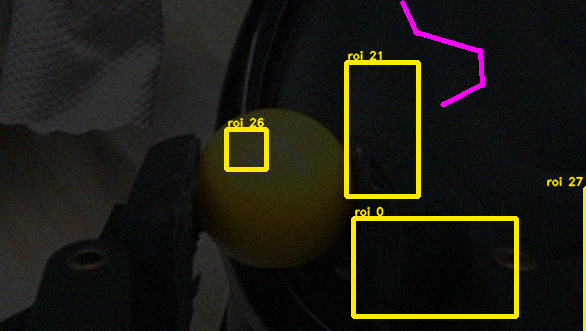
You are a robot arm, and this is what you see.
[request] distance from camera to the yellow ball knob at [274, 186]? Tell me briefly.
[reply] About 9.6cm from the camera.
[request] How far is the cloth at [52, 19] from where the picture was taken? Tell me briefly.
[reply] It's 18.1cm away.
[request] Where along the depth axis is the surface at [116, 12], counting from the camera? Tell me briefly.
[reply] 19.3cm.
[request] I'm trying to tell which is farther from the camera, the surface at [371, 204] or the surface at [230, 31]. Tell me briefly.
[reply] It's the surface at [230, 31].
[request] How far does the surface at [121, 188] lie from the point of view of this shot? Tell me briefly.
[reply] Somewhere near 24.6cm.
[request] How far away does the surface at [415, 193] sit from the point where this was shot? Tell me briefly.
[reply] The depth is 8.9cm.
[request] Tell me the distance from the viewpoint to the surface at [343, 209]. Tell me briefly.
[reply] Close to 10.5cm.
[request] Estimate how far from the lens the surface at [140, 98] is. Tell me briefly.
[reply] About 20.4cm from the camera.
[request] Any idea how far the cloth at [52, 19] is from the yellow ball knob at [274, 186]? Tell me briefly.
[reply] Around 13.7cm, point to point.
